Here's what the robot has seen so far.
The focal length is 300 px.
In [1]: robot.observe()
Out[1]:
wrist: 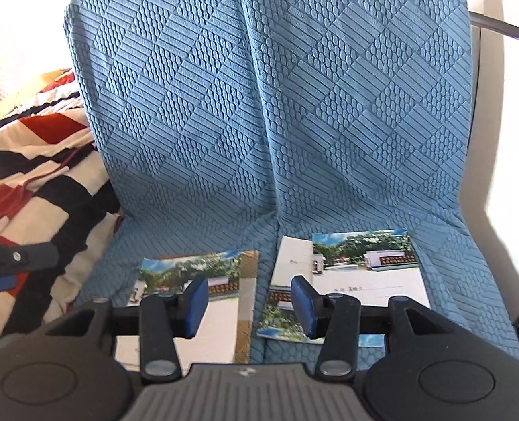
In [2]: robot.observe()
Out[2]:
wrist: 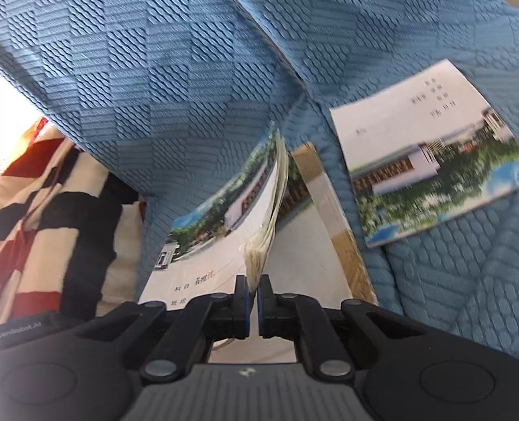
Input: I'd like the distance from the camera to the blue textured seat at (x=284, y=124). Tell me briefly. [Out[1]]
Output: Depth: 453 millimetres.
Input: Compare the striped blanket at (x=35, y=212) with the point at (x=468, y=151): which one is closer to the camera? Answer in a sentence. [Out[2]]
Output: The point at (x=468, y=151) is closest.
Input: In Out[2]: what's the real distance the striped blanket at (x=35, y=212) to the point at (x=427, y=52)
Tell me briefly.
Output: Just about 626 millimetres.
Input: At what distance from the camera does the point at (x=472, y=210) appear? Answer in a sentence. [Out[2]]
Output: It's about 193 millimetres away.
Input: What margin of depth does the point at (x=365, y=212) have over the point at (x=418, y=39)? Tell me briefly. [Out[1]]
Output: 176 millimetres farther.
